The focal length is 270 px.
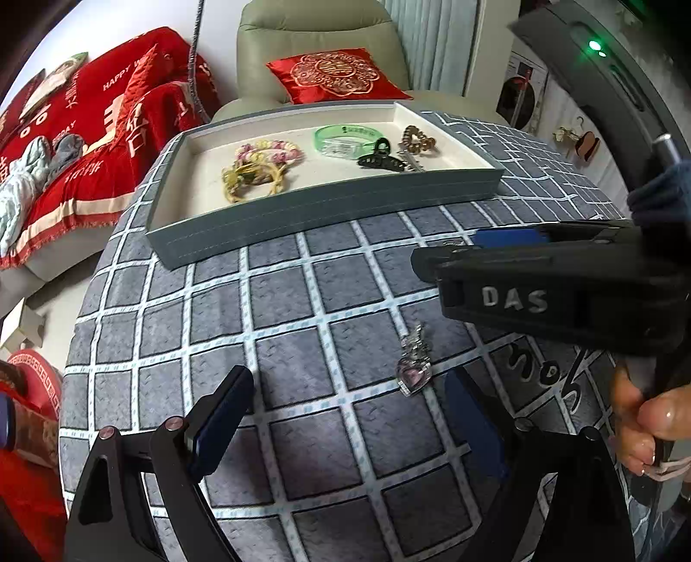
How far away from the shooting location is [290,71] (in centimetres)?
67.0

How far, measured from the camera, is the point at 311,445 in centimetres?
10.1

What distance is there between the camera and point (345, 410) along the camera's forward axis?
0.111 m

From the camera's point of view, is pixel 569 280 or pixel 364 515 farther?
pixel 364 515

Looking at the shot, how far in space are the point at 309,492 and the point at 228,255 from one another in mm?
145

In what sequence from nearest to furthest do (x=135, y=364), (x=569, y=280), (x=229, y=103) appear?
1. (x=569, y=280)
2. (x=135, y=364)
3. (x=229, y=103)

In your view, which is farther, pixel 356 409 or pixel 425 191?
pixel 425 191

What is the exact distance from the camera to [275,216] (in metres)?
0.156

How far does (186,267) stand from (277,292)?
7.1 centimetres

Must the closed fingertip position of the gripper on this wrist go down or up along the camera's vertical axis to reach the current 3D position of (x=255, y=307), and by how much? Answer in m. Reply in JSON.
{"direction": "up", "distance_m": 0.029}

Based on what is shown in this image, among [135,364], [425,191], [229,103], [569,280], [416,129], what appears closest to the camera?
[569,280]

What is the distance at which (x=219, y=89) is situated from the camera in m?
0.999

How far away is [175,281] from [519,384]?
0.711ft

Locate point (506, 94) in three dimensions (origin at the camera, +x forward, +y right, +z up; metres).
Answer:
(1.093, 0.998, 1.274)

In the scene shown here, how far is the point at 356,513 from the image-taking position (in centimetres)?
8.4

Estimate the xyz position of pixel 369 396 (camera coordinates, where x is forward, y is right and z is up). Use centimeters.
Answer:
(11.5, 0.9, -4.6)

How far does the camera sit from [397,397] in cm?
11.5

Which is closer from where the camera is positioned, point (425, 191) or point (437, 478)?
point (437, 478)

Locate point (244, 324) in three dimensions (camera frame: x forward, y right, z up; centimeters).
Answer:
(13.4, -5.5, -1.5)

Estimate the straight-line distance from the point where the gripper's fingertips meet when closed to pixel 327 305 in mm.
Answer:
34

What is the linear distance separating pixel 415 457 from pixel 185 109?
88.0cm

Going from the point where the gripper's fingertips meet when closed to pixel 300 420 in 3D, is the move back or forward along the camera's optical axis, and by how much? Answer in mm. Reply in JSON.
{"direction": "back", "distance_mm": 23}

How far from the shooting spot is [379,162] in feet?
0.714

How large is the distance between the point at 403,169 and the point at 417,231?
8.4cm

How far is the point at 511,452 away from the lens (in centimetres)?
5.7

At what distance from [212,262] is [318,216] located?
77 mm

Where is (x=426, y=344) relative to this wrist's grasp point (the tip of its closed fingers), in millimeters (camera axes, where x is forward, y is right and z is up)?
(1, 40, 10)
